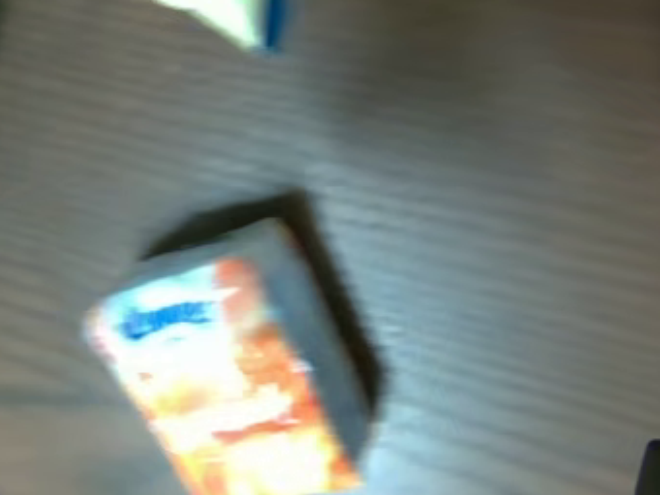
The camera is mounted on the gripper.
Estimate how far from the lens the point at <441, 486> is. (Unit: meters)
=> The estimated depth of the point at <441, 486> from the camera is 0.187 meters.
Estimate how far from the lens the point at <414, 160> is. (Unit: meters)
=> The estimated depth of the point at <414, 160> from the camera is 0.157 meters.
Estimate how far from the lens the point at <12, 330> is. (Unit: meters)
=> The estimated depth of the point at <12, 330> from the camera is 0.201 meters.
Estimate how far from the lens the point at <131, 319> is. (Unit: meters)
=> The estimated depth of the point at <131, 319> from the camera is 0.156 meters.
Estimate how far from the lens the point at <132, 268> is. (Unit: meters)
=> The estimated depth of the point at <132, 268> from the camera is 0.184 meters.
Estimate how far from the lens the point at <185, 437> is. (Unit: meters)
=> The estimated depth of the point at <185, 437> from the camera is 0.165 meters.
